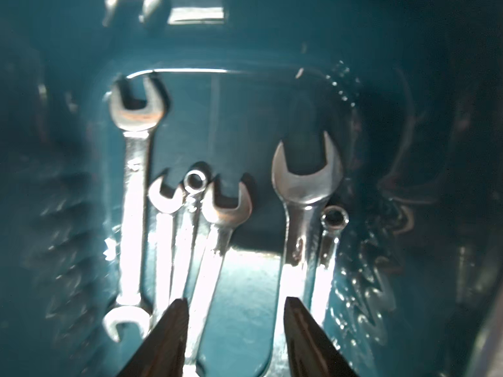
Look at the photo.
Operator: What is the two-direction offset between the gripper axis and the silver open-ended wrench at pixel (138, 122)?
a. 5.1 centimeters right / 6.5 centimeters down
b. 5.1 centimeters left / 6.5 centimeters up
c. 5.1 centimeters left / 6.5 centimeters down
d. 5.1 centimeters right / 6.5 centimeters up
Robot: b. 5.1 centimeters left / 6.5 centimeters up
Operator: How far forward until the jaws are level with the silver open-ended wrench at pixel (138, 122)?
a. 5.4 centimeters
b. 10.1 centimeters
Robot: a. 5.4 centimeters
